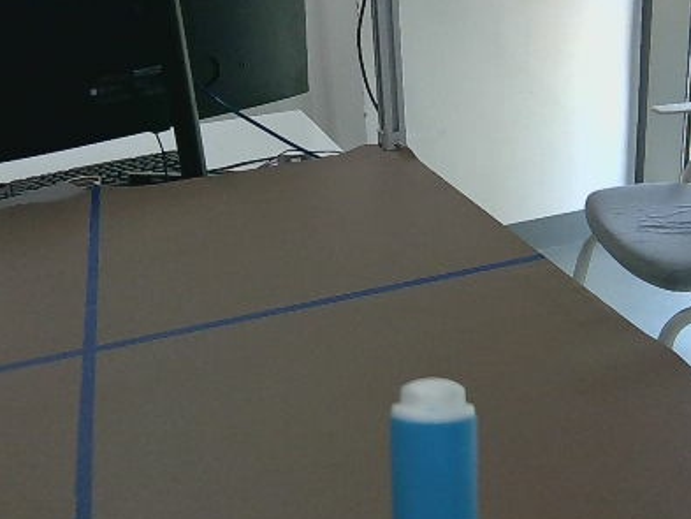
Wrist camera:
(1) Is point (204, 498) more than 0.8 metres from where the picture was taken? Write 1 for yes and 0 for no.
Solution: 0
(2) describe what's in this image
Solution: A blue cylinder with a white top stands in front of a brown-covered table marked with blue lines, with a monitor, a keyboard and a grey chair behind.
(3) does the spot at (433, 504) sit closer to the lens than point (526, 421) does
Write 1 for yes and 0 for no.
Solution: 1
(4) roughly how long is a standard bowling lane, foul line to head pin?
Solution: about 18 m (60 ft)
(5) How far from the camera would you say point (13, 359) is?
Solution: 0.656 metres
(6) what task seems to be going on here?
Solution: unclear, maybe handling the blue cylinder
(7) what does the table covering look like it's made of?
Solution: brown paper, by the look of it
